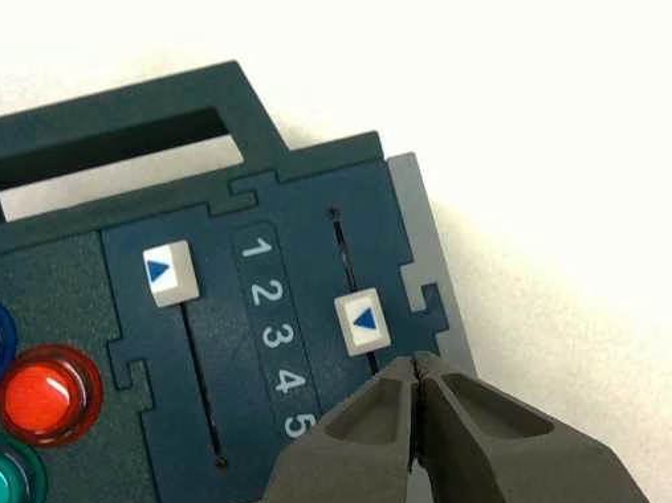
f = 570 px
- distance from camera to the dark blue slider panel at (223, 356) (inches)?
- 7.4 inches
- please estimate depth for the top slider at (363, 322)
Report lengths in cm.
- 17.2 centimetres
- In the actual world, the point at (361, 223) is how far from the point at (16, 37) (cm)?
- 22.6 centimetres
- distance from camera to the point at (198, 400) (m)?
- 0.186 metres
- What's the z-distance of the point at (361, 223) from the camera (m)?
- 0.191 metres
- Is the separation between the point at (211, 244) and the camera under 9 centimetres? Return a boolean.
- False
